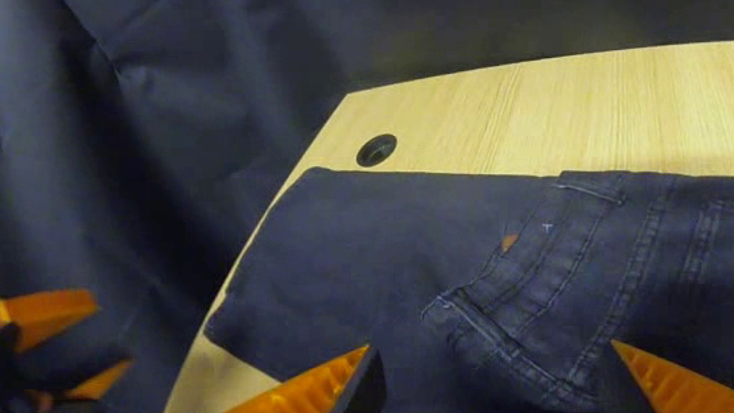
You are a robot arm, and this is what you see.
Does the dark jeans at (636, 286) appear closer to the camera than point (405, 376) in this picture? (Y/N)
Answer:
Y
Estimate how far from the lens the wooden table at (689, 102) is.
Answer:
299 millimeters
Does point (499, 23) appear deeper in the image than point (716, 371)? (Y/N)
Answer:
Y
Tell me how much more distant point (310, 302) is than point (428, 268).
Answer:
61 millimeters
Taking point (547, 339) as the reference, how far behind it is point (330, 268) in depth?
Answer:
178 millimeters
